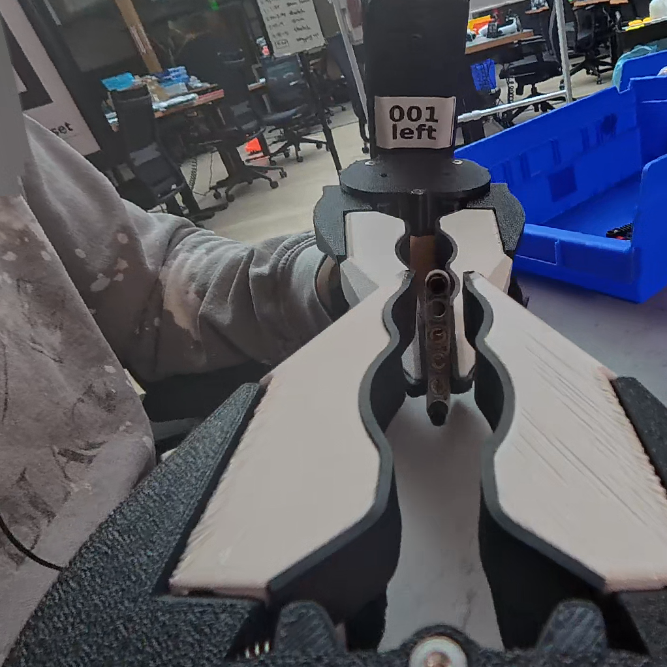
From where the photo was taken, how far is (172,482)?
3.24 inches

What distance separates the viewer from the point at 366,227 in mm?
218

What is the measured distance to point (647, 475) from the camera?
0.227 feet

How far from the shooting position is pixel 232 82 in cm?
447.8

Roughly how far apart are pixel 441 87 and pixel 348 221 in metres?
0.083

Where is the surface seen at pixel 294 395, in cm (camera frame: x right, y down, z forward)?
(-0.6, 1.1, 9.5)

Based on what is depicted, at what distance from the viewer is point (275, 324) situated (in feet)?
1.284

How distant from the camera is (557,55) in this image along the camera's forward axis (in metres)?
3.699

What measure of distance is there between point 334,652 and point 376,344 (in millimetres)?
58

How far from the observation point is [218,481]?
81 mm

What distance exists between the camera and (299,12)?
225.9cm

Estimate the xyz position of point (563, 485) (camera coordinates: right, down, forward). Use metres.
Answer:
(0.033, 0.022, 0.070)

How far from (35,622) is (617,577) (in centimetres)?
6.7

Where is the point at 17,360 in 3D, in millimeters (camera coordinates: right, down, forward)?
(-149, 13, 299)

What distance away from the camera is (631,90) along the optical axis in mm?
532
